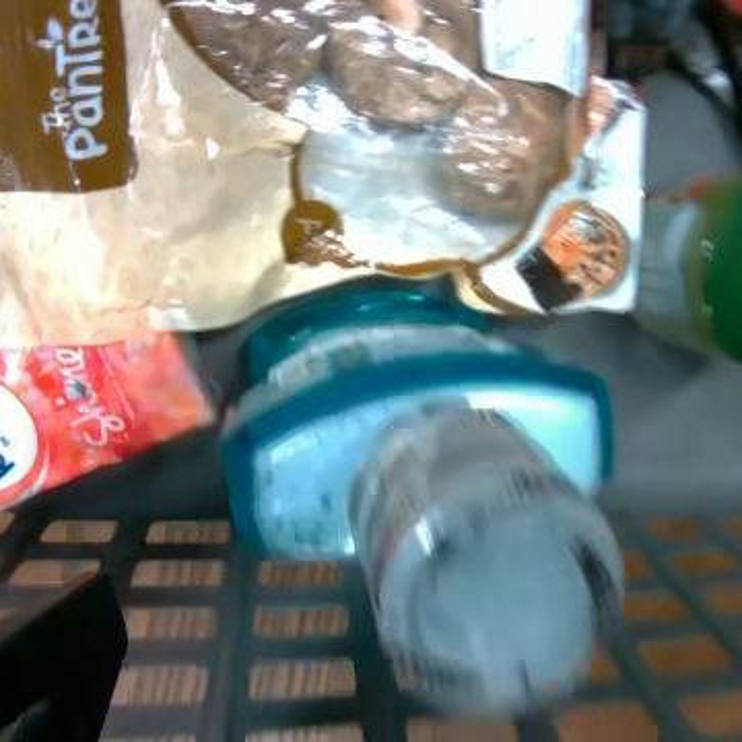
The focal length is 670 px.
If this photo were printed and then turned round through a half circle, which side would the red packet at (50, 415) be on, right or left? right
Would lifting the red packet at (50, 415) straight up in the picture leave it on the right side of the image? no
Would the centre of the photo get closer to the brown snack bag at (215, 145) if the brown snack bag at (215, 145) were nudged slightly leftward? no
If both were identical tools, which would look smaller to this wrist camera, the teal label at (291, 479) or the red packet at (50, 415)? the red packet
